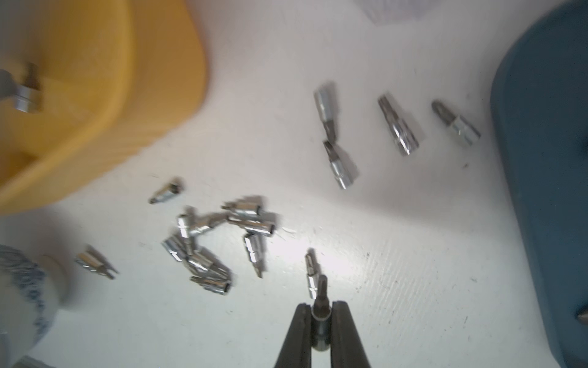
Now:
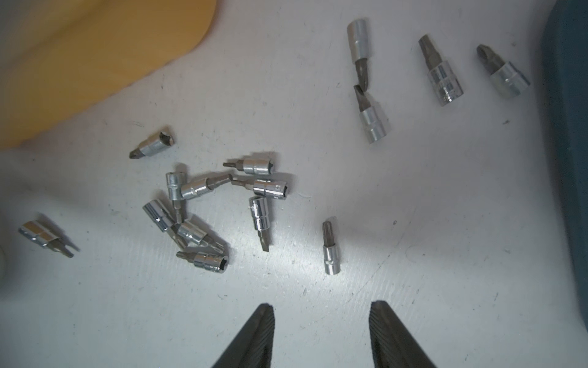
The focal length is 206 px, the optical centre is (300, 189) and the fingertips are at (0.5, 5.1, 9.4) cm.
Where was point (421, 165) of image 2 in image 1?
[389, 207]
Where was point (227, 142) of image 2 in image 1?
[223, 189]
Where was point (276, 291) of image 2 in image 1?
[271, 309]
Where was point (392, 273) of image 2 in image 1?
[369, 296]
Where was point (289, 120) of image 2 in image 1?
[272, 169]
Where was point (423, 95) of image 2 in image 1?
[386, 146]
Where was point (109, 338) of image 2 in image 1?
[145, 341]
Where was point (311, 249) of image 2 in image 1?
[297, 276]
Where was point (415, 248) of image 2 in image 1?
[388, 276]
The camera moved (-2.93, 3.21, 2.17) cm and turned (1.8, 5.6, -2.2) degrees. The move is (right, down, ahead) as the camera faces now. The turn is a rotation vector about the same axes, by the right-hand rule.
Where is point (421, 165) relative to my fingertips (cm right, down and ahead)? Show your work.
Match in image 1: (389, 207)
Lens distortion: small
Without the rotation = (389, 207) rotated by (-1.8, -5.6, 2.2) degrees = (365, 216)
Disparity in x = 365 - 421 = -56 px
Pixels from centre = 365 - 300 = 65 px
Depth = (focal length · move right - pixels from centre · move ahead) / disparity = (206 · (-2.93) - 65 · 2.17) / (-56) = (-603.58 - 141.05) / (-56) = -744.63 / (-56) = 13.3 cm
Right of the camera ≈ 7.8 cm
Down from the camera ≈ -1.4 cm
Offset = (right, down, depth) - fingertips = (7.8, -1.4, 13.3) - (0.5, 5.1, 9.4) = (7.3, -6.5, 3.9) cm
Would the fingertips close on that exact spot? no
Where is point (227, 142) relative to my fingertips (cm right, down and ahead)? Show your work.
Match in image 1: (223, 189)
Lens distortion: small
Without the rotation = (223, 189) rotated by (-1.8, -5.6, 2.2) degrees = (199, 192)
Disparity in y = 192 - 142 = 50 px
Pixels from centre = 192 - 189 = 3 px
Depth = (focal length · move down - pixels from centre · move ahead) / disparity = (206 · 3.21 - 3 · 2.17) / 50 = (661.26 - 6.51) / 50 = 654.75 / 50 = 13.1 cm
Right of the camera ≈ -4.7 cm
Down from the camera ≈ -2.8 cm
Offset = (right, down, depth) - fingertips = (-4.7, -2.8, 13.1) - (0.5, 5.1, 9.4) = (-5.2, -7.9, 3.7) cm
Would the fingertips close on that exact spot? no
